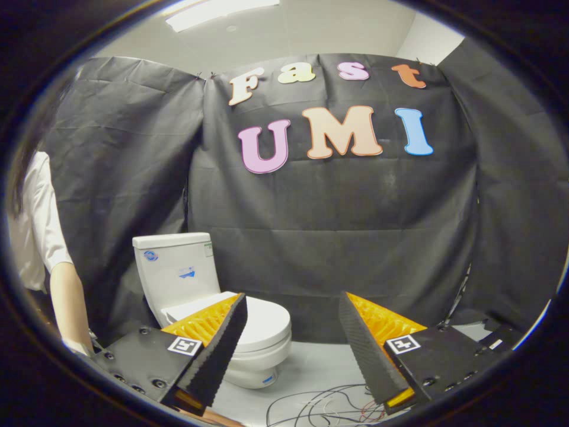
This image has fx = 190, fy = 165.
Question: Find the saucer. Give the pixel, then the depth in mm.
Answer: I'd need a view that shows the saucer, and this one doesn't.

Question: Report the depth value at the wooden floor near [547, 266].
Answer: This image doesn't seem to have a wooden floor in it.

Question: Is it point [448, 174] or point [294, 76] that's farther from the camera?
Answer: Point [294, 76]

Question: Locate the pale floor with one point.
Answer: [322, 362]

